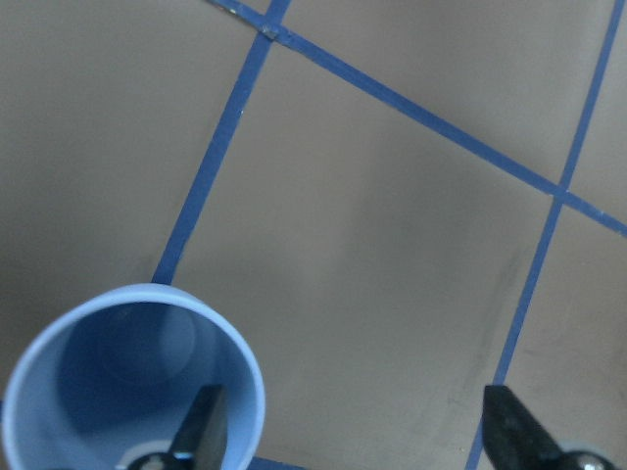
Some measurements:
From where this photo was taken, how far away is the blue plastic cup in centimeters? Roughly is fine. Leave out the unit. 24
